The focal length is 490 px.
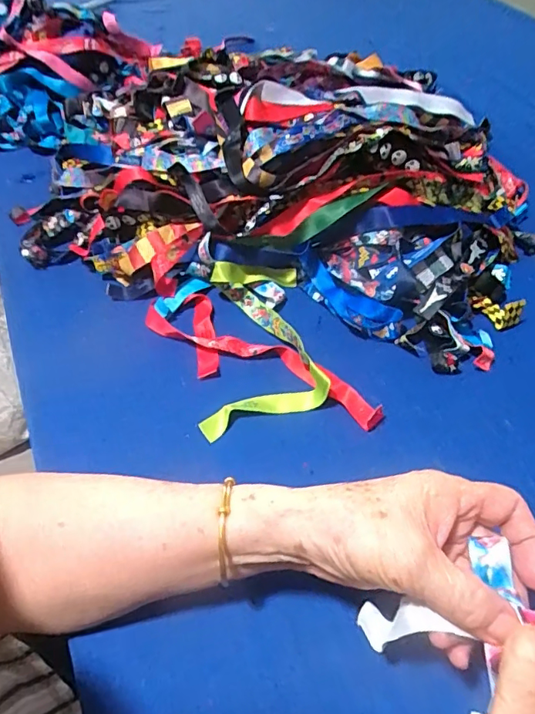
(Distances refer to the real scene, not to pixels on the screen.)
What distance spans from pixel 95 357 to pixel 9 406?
79.5cm

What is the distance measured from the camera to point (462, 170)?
0.524 metres

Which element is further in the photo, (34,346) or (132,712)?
(34,346)

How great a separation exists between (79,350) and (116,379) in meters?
0.056

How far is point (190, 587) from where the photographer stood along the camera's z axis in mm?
309

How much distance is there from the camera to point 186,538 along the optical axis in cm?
29.4

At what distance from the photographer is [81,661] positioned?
32.5 centimetres

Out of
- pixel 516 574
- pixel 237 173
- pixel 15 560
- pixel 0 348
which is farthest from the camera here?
pixel 0 348

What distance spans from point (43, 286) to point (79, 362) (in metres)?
0.122

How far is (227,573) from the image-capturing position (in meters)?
0.304

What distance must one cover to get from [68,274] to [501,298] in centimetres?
46.2

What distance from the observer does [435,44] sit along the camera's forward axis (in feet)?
2.842

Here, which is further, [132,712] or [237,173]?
[237,173]

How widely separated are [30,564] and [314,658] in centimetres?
19.1

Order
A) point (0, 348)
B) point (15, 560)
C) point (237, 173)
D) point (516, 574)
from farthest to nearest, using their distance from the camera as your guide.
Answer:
point (0, 348), point (237, 173), point (15, 560), point (516, 574)

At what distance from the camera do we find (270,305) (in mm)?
502

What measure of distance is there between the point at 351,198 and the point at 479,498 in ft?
1.031

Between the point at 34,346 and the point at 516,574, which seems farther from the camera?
the point at 34,346

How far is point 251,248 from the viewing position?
1.592 ft

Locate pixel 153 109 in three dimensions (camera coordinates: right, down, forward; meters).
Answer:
(-0.124, -0.268, 0.535)

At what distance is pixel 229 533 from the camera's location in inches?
11.51

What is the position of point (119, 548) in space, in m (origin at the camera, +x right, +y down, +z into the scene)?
(-0.090, 0.116, 0.299)

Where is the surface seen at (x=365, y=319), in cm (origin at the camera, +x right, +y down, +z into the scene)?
(9.6, -3.7, 48.8)
